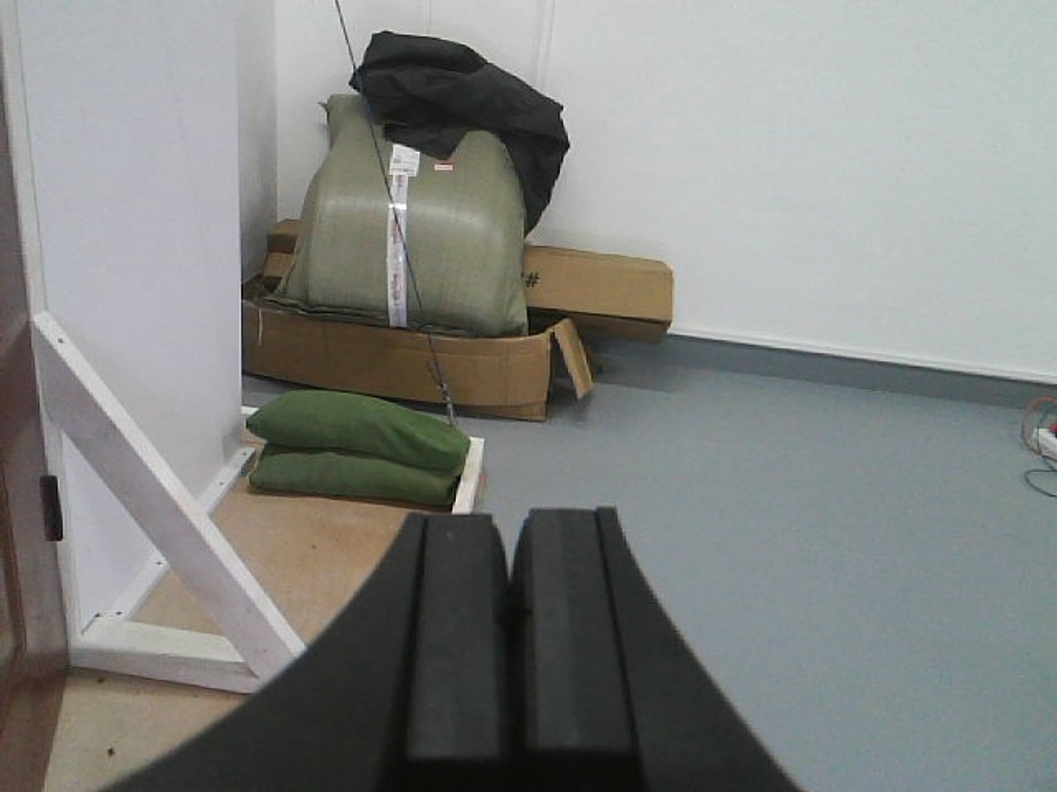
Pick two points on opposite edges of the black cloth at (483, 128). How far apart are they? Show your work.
True size ≈ 61.3 cm
Edge pixels: (366, 50), (557, 177)
Size in the image = √((557 - 366)² + (177 - 50)²) = 229 px
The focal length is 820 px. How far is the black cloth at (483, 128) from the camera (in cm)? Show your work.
Depth = focal length × true size / size in the image = 820 × 61.3 / 229 = 219.5 cm
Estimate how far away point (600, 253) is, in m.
2.531
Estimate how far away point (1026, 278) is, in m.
2.502
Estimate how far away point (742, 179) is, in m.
2.444
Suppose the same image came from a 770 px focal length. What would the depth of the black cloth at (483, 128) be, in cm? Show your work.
Depth = focal length × true size / size in the image = 770 × 61.3 / 229 = 206.1 cm
